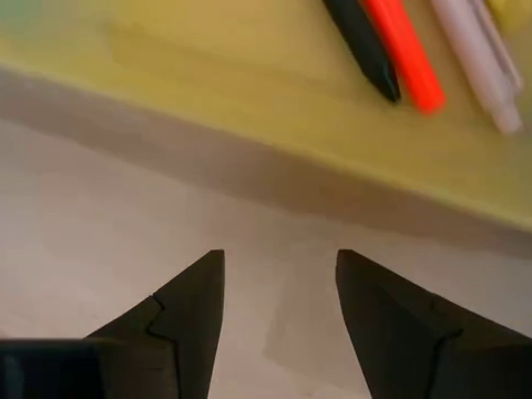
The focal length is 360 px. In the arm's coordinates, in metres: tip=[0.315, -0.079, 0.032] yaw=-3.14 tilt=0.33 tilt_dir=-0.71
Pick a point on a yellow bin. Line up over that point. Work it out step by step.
Yellow bin: at (238, 65)
Going straight down, the gripper lands at: (305, 231)
Error right in the picture: about -0.028 m
Error up in the picture: about 0.066 m
Picture right, in the arm's axes = (cos(yaw), sin(yaw)) = (cos(-3.14), sin(-3.14)) = (-1.000, -0.002)
Picture up, in the arm's axes = (-sin(yaw), cos(yaw)) = (0.002, -1.000)
Move = error right * picture right + error up * picture up = -0.028 * (-1.000, -0.002) + 0.066 * (0.002, -1.000) = (0.028, -0.066) m
Goal = tip + move = (0.315, -0.079) + (0.028, -0.066) = (0.343, -0.145) m
Length of the move = sqrt(0.028^2 + (-0.066)^2) = 0.072 m
Already lined up (within 0.02 m)? 0.072 >= 0.02, so no
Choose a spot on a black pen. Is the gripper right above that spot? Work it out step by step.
Black pen: at (374, 67)
Going straight down, the gripper lands at: (305, 231)
Error right in the picture: about 0.024 m
Error up in the picture: about 0.063 m
Picture right, in the arm's axes = (cos(yaw), sin(yaw)) = (cos(-3.14), sin(-3.14)) = (-1.000, -0.002)
Picture up, in the arm's axes = (-sin(yaw), cos(yaw)) = (0.002, -1.000)
Move = error right * picture right + error up * picture up = 0.024 * (-1.000, -0.002) + 0.063 * (0.002, -1.000) = (-0.024, -0.063) m
Goal = tip + move = (0.315, -0.079) + (-0.024, -0.063) = (0.291, -0.142) m
Length of the move = sqrt((-0.024)^2 + (-0.063)^2) = 0.067 m
Lined up (within 0.02 m)? 0.067 >= 0.02, so no
